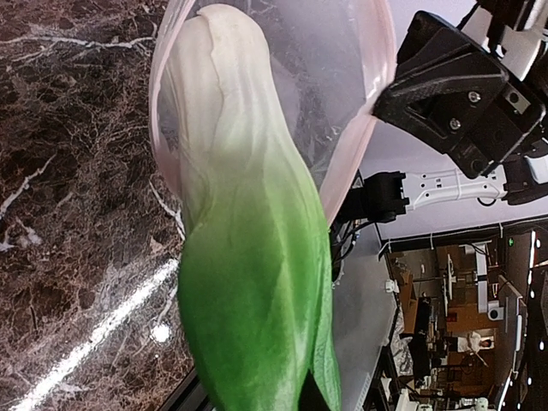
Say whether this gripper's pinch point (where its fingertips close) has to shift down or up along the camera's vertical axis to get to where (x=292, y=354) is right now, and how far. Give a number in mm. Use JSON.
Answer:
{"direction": "up", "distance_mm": 20}

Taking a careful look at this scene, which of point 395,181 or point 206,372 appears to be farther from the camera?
point 395,181

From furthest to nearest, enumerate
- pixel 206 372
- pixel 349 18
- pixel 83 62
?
pixel 83 62, pixel 349 18, pixel 206 372

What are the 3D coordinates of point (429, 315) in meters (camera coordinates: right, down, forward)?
(2.012, 1.347, 3.085)

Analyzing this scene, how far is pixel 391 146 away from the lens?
69.1 centimetres

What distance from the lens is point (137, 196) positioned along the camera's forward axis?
256 mm

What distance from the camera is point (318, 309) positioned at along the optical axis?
7.4cm

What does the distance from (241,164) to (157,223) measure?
0.668 ft

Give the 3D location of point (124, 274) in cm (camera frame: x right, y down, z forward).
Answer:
(-12.5, 5.9, 23.3)

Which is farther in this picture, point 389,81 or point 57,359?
point 57,359

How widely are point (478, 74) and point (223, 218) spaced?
140 millimetres

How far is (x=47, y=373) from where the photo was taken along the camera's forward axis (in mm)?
156

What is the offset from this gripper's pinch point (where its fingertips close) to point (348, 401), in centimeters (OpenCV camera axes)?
(17.7, 37.1, 43.6)

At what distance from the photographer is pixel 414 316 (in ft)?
10.156

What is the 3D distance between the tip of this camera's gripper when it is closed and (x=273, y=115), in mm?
88

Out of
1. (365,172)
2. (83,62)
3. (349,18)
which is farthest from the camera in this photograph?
(365,172)

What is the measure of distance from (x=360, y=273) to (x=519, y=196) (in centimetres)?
39.2

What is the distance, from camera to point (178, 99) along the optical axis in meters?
0.108

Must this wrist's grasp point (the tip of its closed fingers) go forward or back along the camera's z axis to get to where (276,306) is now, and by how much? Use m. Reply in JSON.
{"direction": "back", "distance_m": 0.025}

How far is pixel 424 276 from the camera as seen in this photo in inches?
150.81

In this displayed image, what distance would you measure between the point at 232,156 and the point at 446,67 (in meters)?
0.113

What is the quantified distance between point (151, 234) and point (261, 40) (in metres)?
0.206

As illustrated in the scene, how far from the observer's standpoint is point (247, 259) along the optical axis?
2.90 inches

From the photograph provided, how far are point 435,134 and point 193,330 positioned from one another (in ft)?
0.503

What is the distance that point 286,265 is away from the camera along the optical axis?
74 mm

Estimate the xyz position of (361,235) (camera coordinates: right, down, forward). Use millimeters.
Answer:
(230, 69, 687)
